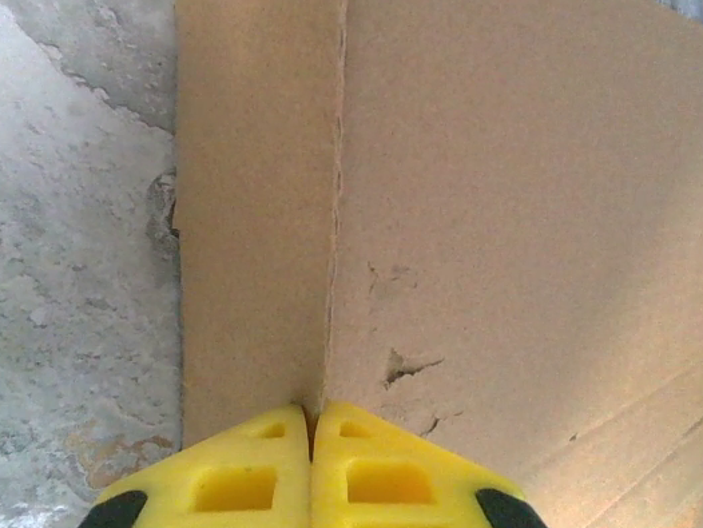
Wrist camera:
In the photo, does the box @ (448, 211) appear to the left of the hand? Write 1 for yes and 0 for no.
0
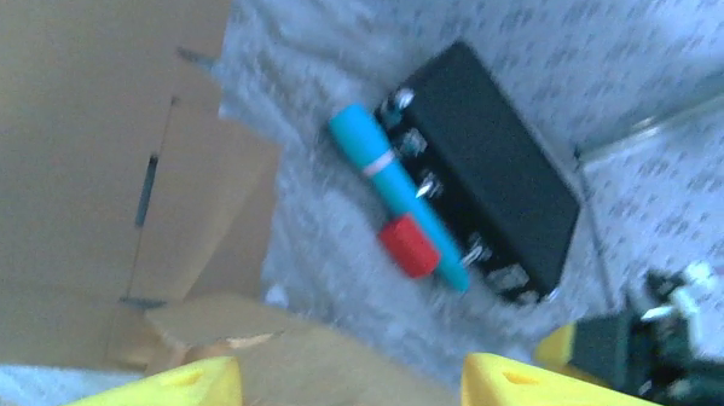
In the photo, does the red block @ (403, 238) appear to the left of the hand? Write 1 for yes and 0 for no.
0
